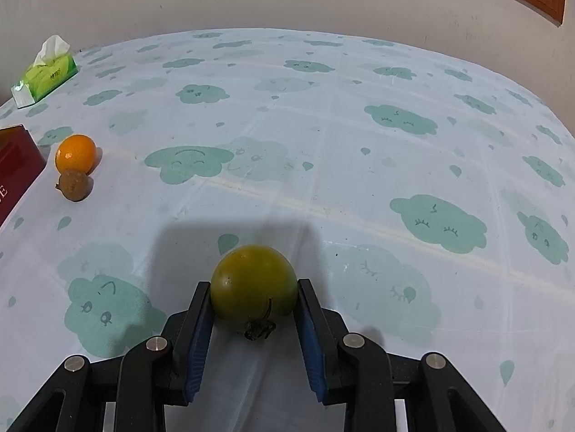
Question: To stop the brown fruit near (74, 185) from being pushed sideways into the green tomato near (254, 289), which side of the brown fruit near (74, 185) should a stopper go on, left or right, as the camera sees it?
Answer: right

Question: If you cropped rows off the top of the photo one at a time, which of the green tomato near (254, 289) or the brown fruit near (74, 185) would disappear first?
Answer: the brown fruit

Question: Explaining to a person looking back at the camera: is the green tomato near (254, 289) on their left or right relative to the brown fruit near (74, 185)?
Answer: left

